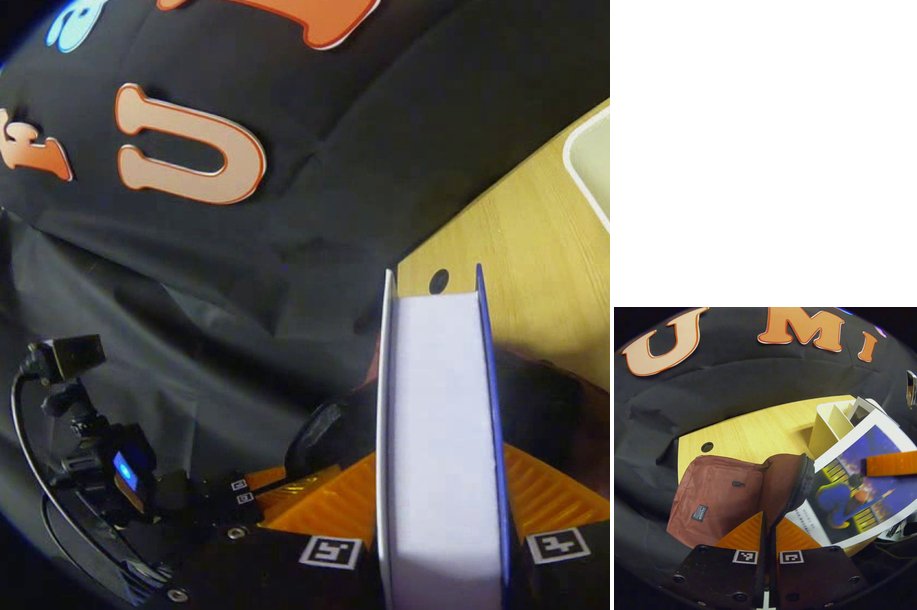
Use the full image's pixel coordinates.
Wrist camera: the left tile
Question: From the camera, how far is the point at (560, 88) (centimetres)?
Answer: Roughly 31 centimetres.

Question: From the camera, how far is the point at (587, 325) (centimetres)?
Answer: Roughly 30 centimetres.

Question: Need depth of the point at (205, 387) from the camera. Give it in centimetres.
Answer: Roughly 89 centimetres.

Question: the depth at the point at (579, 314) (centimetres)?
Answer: Roughly 31 centimetres.

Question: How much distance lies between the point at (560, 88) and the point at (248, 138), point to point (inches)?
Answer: Roughly 18 inches.

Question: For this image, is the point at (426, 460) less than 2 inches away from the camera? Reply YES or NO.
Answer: NO.

